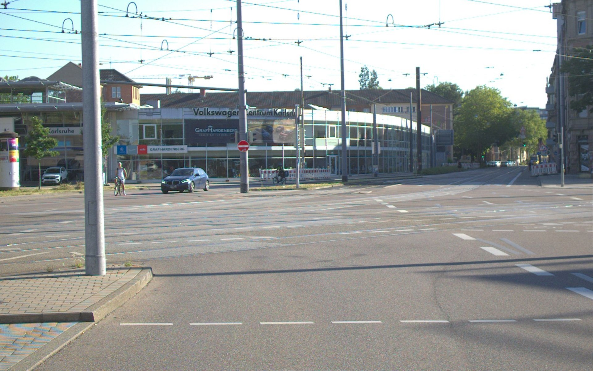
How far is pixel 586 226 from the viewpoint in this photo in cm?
2483

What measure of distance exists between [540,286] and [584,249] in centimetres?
570

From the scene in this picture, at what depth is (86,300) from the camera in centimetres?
1124

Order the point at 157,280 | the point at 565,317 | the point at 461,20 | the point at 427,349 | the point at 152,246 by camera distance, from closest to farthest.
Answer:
the point at 427,349 < the point at 565,317 < the point at 157,280 < the point at 152,246 < the point at 461,20

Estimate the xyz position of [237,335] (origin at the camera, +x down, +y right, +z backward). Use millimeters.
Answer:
(1406, -526, -9766)

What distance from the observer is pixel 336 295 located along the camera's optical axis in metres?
12.8

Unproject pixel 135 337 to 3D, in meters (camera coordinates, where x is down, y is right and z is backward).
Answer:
(1.39, -1.43, -9.54)

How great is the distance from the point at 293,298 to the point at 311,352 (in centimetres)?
374

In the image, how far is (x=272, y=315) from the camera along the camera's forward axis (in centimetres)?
1121

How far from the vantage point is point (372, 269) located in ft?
52.5

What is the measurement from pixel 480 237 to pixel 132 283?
1055 cm

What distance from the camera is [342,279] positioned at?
14.6 metres

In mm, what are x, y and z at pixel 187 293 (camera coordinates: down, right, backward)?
(1343, -1285, -12757)

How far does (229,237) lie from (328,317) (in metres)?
11.1

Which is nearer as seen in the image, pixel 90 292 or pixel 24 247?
pixel 90 292

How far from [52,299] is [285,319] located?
8.24 feet

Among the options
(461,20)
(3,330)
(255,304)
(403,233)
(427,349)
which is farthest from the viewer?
(461,20)

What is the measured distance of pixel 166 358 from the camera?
852 centimetres

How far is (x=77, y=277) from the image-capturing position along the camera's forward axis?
44.6 ft

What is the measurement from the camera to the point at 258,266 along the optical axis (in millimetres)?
16227

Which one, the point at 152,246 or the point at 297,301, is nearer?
the point at 297,301

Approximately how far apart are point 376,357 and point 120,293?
4143 mm
